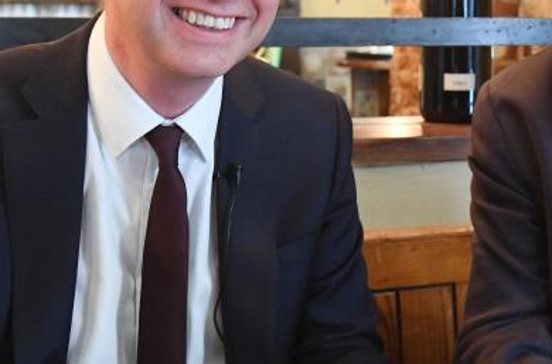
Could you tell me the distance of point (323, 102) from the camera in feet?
4.99

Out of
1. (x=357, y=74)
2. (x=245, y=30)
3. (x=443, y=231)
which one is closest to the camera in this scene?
(x=245, y=30)

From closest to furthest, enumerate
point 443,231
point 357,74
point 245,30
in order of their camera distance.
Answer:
point 245,30 → point 443,231 → point 357,74

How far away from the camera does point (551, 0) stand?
129 inches

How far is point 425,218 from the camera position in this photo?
2.00m

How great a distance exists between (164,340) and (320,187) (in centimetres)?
29

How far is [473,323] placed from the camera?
146cm

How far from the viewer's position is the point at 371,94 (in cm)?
679

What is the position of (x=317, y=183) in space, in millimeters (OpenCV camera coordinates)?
(56, 2, 1459)

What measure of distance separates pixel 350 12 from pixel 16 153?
8.33 metres

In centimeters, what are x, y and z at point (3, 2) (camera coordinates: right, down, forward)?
(-209, -139, 873)

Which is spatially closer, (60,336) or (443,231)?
(60,336)

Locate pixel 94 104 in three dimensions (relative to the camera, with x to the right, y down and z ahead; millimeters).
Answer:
(-226, -98, 1405)

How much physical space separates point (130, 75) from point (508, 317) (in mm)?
582

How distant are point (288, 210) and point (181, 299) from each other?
19 cm

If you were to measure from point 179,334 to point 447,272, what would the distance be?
1.81ft

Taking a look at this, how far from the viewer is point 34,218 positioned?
1.34m

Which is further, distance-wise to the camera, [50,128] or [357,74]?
[357,74]

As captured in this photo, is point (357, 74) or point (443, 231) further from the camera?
point (357, 74)

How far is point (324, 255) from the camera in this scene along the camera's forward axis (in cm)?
147

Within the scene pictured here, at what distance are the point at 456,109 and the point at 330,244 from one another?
84 centimetres

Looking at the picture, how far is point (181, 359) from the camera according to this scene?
1.35 meters

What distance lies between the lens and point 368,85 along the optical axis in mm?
6878
